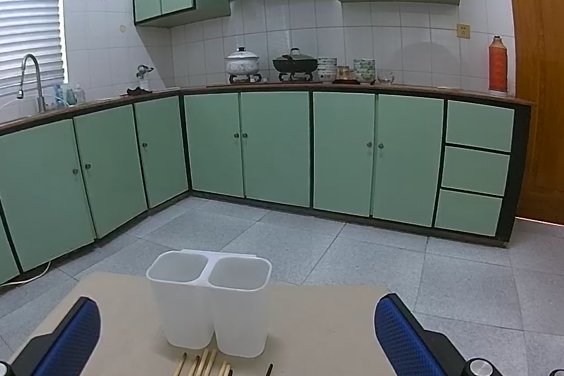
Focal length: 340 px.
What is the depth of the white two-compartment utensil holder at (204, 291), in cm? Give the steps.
Actual size ≈ 14.2 cm
Edges: (154, 297), (267, 307)
Size in pixels = √((267 - 154)² + (307 - 297)²) = 113 px
Distance from the camera = focal length × actual size / size in pixels = 340 × 14.2 / 113 = 42.7 cm
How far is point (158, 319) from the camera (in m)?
0.510
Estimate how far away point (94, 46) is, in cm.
218.7
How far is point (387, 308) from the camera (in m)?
0.107
